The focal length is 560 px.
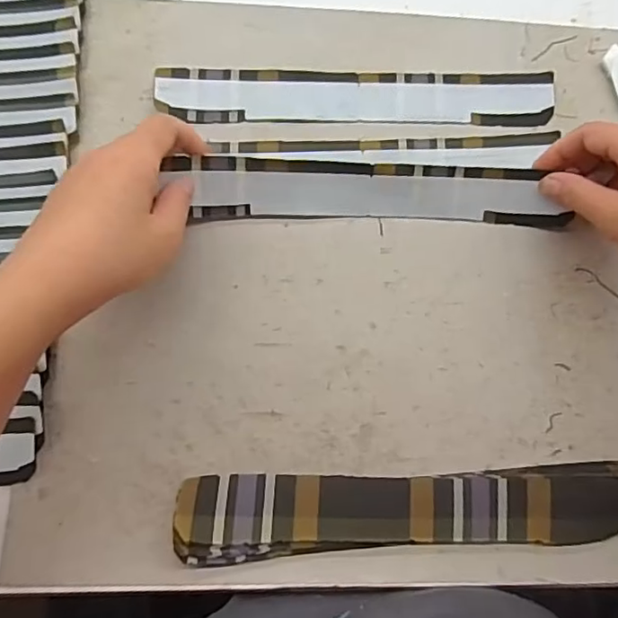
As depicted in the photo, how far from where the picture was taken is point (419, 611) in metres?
0.27

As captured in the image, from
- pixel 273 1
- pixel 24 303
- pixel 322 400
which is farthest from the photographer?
pixel 273 1

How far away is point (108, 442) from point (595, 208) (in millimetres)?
310

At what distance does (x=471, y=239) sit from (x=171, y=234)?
187 millimetres

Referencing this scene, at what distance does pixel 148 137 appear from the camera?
0.965ft

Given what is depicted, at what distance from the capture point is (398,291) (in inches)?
13.98

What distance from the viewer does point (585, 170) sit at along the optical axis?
1.113 ft

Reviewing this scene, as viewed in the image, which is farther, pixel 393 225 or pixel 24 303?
pixel 393 225

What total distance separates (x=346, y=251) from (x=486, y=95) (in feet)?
0.47

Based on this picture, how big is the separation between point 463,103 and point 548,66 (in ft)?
0.22

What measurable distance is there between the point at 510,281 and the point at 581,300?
48mm

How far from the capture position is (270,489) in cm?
32.7

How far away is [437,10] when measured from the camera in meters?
0.38

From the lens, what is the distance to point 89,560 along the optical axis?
0.32m

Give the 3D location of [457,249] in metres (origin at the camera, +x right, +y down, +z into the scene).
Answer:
(0.097, -0.039, 0.358)

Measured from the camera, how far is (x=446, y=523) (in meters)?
0.32

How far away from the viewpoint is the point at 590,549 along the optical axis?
0.33m

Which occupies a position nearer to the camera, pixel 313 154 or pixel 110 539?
pixel 110 539

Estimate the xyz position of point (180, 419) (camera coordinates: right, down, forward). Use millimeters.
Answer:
(-75, 65, 340)

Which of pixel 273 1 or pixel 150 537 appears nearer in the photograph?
pixel 150 537

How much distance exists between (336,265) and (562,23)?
235 mm

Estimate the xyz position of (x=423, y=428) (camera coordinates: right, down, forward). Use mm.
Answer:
(71, 72, 341)

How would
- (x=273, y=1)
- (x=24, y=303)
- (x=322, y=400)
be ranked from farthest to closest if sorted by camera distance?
(x=273, y=1) → (x=322, y=400) → (x=24, y=303)
